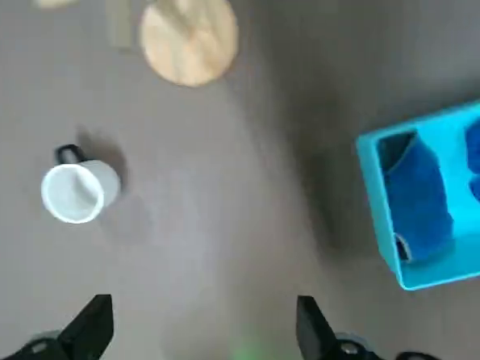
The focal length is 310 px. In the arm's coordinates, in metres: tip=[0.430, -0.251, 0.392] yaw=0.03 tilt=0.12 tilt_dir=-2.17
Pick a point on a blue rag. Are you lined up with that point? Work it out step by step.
Blue rag: at (414, 185)
Where the gripper would land: (238, 177)
Offset right in the image ≈ 0.273 m
Offset up in the image ≈ -0.004 m
Image right, in the arm's axes = (cos(yaw), sin(yaw)) = (cos(0.03), sin(0.03)) = (1.000, 0.030)
Image up, in the arm's axes = (-sin(yaw), cos(yaw)) = (-0.030, 1.000)
Move = offset right × image right + offset up × image up = 0.273 × (1.000, 0.030) + (-0.004) × (-0.030, 1.000) = (0.273, 0.004) m
New position = tip + move = (0.430, -0.251) + (0.273, 0.004) = (0.703, -0.247) m
Distance to move = √(0.273² + 0.004²) = 0.273 m
Lined up (within 0.02 m)? 0.273 ≥ 0.02, so no
